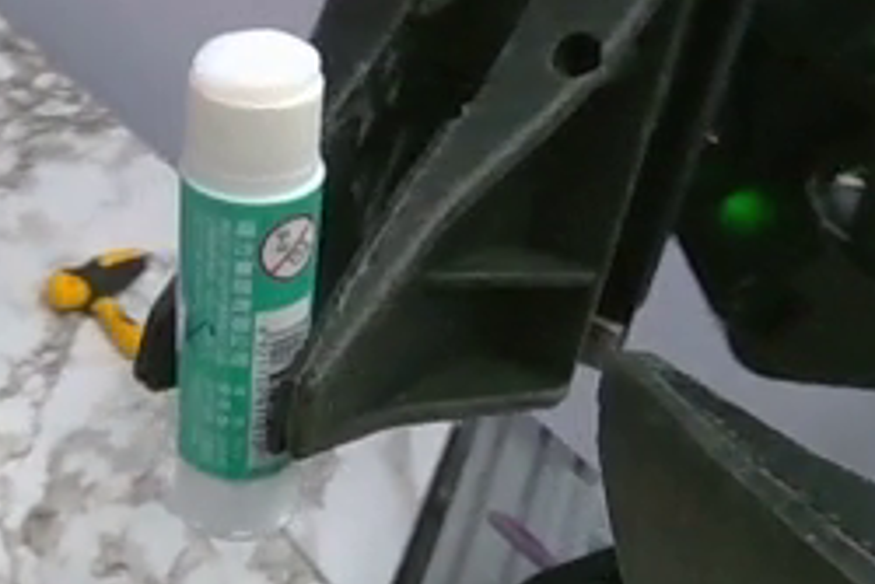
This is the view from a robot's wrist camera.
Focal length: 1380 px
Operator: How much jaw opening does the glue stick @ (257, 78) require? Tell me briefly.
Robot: 0.018 metres or so.
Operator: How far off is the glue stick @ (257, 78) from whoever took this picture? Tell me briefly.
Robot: About 0.172 metres.
